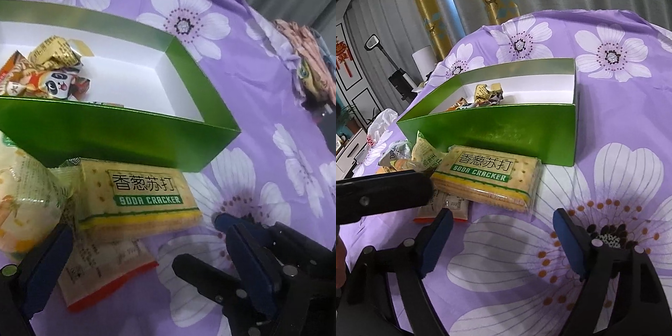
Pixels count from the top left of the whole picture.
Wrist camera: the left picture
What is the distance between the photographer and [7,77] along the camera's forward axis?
0.428ft

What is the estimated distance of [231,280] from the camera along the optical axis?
11.2cm

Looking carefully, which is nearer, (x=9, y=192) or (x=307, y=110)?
(x=9, y=192)

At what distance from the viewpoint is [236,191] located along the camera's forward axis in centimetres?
25.7

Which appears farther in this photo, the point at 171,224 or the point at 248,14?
the point at 248,14

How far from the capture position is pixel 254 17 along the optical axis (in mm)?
466

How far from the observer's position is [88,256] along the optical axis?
4.92 inches

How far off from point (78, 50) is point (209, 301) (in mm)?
267

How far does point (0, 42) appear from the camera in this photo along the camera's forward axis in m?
0.191

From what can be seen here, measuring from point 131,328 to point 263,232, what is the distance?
0.137 metres

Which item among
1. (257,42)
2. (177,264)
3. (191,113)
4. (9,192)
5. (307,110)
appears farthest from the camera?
(307,110)

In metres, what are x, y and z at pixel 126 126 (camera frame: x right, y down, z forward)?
(-0.028, -0.028, 0.142)

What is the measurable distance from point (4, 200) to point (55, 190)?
3.3 centimetres

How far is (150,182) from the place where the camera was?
171mm

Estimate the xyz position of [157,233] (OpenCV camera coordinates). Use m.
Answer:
(-0.008, 0.050, 0.160)

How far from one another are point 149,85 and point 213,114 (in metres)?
0.121

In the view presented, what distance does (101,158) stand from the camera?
0.544 feet

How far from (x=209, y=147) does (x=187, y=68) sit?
12.6 cm

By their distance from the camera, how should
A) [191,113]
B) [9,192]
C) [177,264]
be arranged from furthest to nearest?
[191,113]
[177,264]
[9,192]

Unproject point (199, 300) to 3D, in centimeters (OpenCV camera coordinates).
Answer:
(2.8, 10.7, 15.4)

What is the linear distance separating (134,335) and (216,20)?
2.025 feet

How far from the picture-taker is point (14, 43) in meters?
0.203

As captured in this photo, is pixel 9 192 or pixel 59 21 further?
pixel 59 21
